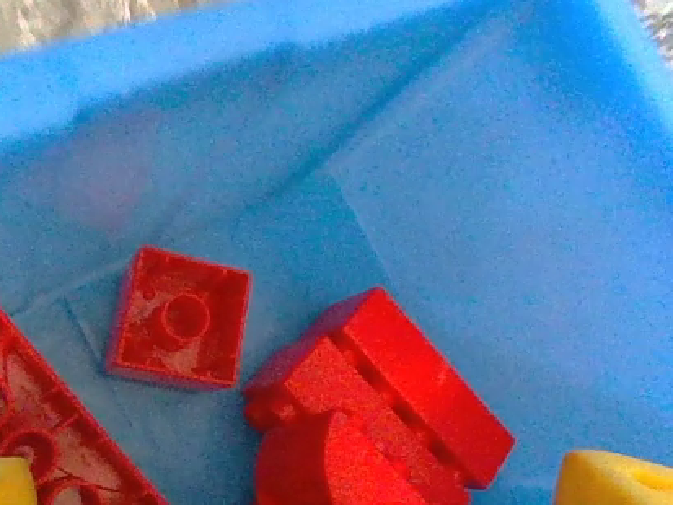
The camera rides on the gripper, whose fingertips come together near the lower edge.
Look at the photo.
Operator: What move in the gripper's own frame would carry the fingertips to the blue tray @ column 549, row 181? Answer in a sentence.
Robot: It's 2.5 in to the right, 0.7 in up and 3.2 in forward.
